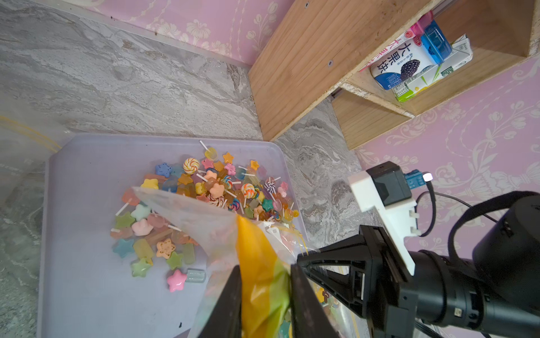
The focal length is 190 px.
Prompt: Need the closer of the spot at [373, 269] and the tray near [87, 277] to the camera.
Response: The spot at [373, 269]

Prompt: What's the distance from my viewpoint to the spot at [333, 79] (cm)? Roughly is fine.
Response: 31 cm

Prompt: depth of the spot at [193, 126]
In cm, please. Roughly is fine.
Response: 36 cm

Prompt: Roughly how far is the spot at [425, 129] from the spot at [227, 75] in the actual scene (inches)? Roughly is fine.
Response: 25 in

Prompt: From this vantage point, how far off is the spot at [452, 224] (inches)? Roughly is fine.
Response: 22 in

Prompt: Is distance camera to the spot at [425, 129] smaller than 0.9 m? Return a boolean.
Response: True

